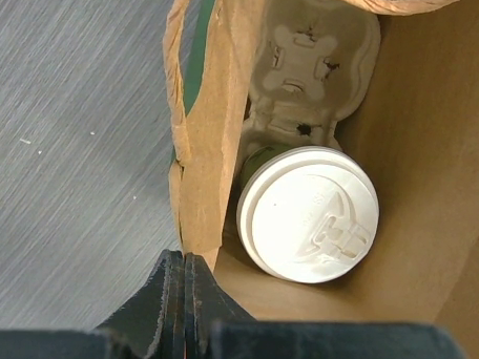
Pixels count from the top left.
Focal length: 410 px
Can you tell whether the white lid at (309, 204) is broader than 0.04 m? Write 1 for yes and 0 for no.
1
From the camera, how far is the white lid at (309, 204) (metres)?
0.248
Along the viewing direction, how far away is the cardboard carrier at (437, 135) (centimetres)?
22.4
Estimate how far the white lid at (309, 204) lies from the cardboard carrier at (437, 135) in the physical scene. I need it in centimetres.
7.8
